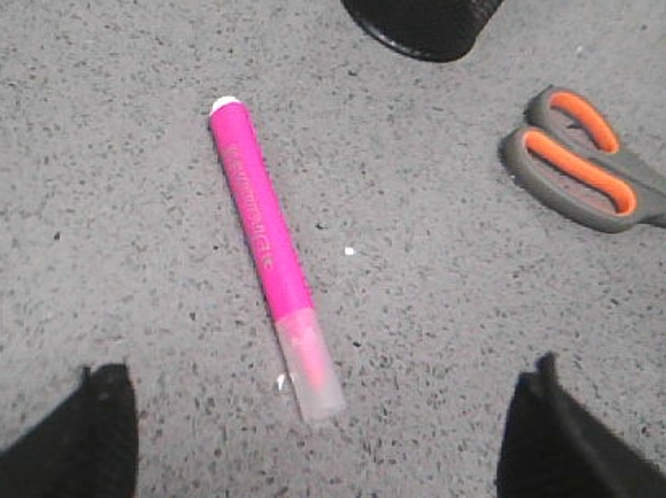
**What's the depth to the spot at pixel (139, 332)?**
26.5 cm

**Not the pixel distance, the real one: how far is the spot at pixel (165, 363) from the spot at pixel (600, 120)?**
25.6 cm

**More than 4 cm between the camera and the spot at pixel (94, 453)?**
Yes

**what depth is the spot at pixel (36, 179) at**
28.0 cm

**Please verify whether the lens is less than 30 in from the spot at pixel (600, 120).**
Yes

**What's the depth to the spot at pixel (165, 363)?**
26.3 cm

